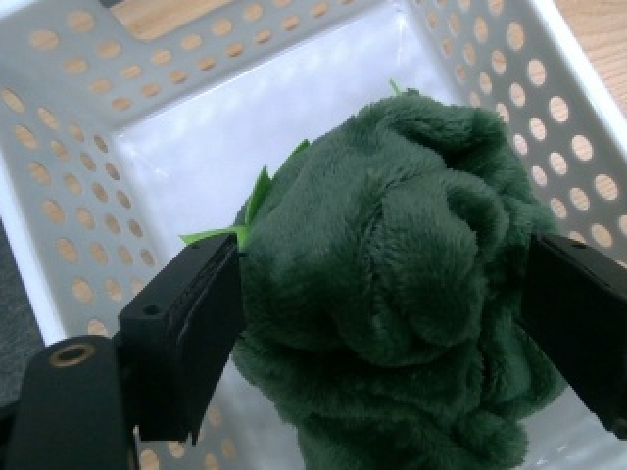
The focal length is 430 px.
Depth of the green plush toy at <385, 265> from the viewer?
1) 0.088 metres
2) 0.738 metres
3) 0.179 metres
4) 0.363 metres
1)
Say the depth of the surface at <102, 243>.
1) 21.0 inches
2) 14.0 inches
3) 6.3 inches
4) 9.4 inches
3)
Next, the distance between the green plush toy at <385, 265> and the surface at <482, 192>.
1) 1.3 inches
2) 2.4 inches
1)
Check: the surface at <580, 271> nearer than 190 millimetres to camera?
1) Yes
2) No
1)
